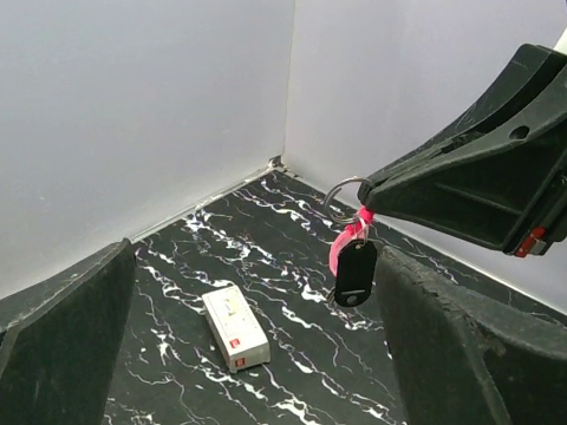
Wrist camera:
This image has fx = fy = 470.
Prompt: Tell me the sideways distance I'd have to cover to line up with the black fob.
Response: right by 5.5cm

Prompt: Say the depth of the black fob.
Response: 25.5cm

